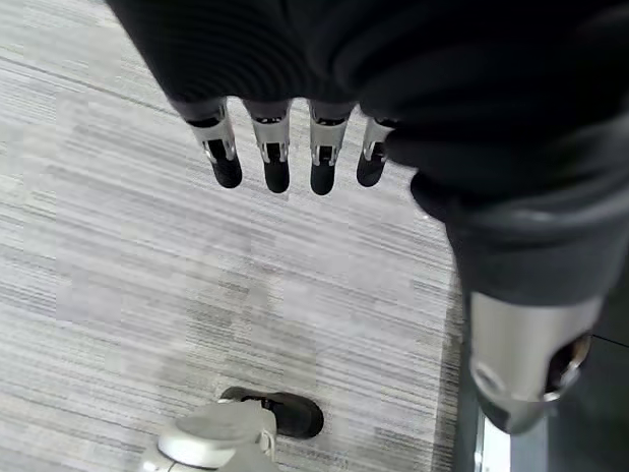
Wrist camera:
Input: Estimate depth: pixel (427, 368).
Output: 63.3 cm
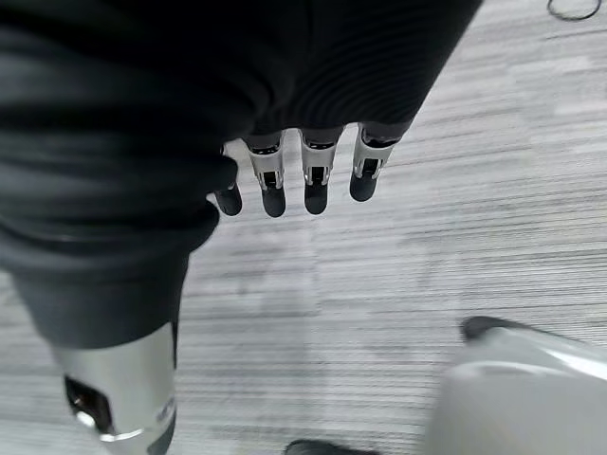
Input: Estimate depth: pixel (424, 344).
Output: 52.7 cm
